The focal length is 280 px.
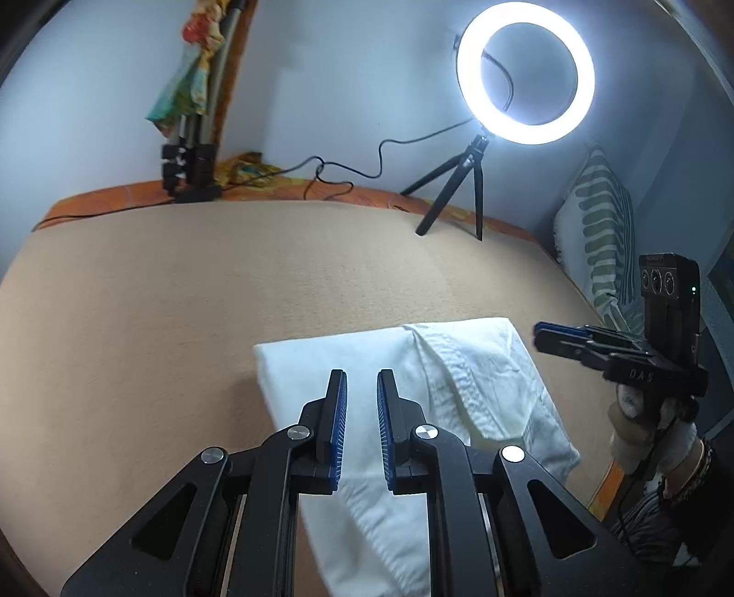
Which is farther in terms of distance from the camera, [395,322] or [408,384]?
[395,322]

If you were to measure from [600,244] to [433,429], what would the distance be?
3.002 ft

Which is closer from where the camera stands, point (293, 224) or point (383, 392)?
point (383, 392)

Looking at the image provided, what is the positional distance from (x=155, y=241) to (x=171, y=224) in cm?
3.6

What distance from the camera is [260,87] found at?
29.7cm

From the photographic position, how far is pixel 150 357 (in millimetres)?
170

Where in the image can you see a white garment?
(404,394)

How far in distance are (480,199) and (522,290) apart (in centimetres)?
18.3

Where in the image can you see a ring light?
(525, 69)

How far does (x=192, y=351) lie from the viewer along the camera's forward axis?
0.188m

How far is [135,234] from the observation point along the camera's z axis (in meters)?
0.244

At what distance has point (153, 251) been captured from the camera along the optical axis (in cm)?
23.7

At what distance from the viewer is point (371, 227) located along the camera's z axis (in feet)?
1.296

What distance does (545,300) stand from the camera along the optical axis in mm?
460

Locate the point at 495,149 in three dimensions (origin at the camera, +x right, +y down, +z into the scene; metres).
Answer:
(0.303, -0.350, 0.519)

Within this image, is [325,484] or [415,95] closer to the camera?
[325,484]

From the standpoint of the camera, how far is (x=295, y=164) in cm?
42.3

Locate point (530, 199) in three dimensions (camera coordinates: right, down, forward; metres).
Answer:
(0.498, -0.306, 0.683)

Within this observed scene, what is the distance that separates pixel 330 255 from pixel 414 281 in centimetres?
10.5
